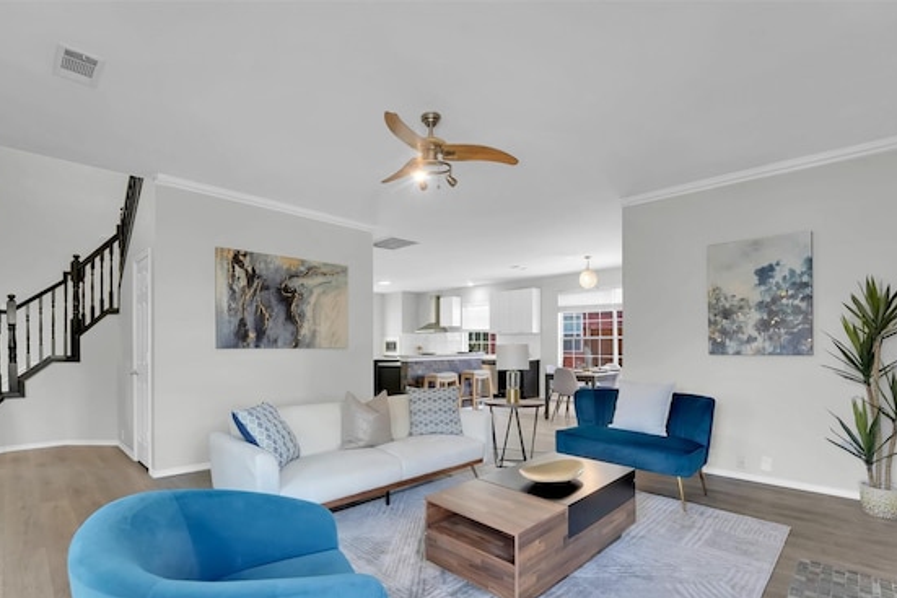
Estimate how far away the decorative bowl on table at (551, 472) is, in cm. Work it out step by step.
Opposite edges: (520, 474), (583, 466)
True span ~ 37.2 cm
Apparent span = sqrt((583 - 520)**2 + (474 - 466)**2) = 64 px
Focal length ~ 460 px
Distance = focal length * true span / apparent span = 460 * 37.2 / 64 = 267.4 cm
